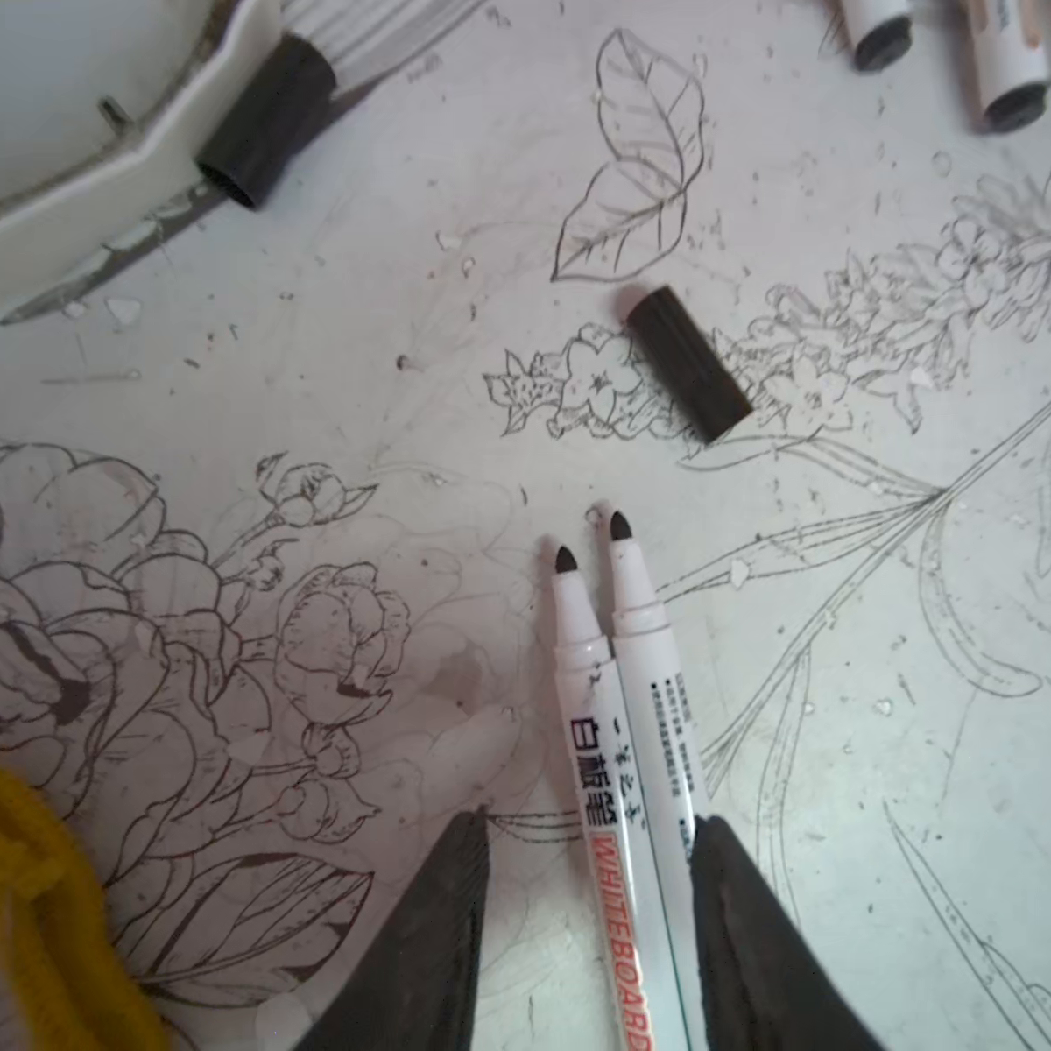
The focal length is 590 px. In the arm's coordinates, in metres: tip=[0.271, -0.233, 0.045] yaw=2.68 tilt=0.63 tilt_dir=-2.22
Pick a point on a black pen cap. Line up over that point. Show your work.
Black pen cap: at (701, 384)
Spot straight below the gripper: (561, 786)
Offset right in the picture: about 0.031 m
Offset up in the picture: about 0.084 m
Picture right, in the arm's axes = (cos(yaw), sin(yaw)) = (cos(2.68), sin(2.68)) = (-0.895, 0.445)
Picture up, in the arm's axes = (-sin(yaw), cos(yaw)) = (-0.445, -0.895)
Move = offset right * picture right + offset up * picture up = 0.031 * (-0.895, 0.445) + 0.084 * (-0.445, -0.895) = (-0.065, -0.061) m
New position = tip + move = (0.271, -0.233) + (-0.065, -0.061) = (0.206, -0.294) m
Distance to move = sqrt((-0.065)^2 + (-0.061)^2) = 0.089 m
Lined up to begin with (within 0.02 m)? 0.089 >= 0.02, so no
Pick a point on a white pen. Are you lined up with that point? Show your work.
White pen: at (653, 1019)
Spot straight below the gripper: (561, 786)
Offset right in the picture: about 0.017 m
Offset up in the picture: about -0.038 m
Picture right, in the arm's axes = (cos(yaw), sin(yaw)) = (cos(2.68), sin(2.68)) = (-0.895, 0.445)
Picture up, in the arm's axes = (-sin(yaw), cos(yaw)) = (-0.445, -0.895)
Move = offset right * picture right + offset up * picture up = 0.017 * (-0.895, 0.445) + (-0.038) * (-0.445, -0.895) = (0.002, 0.042) m
New position = tip + move = (0.271, -0.233) + (0.002, 0.042) = (0.273, -0.191) m
Distance to move = sqrt(0.002^2 + 0.042^2) = 0.042 m
Lined up (within 0.02 m)? 0.042 >= 0.02, so no
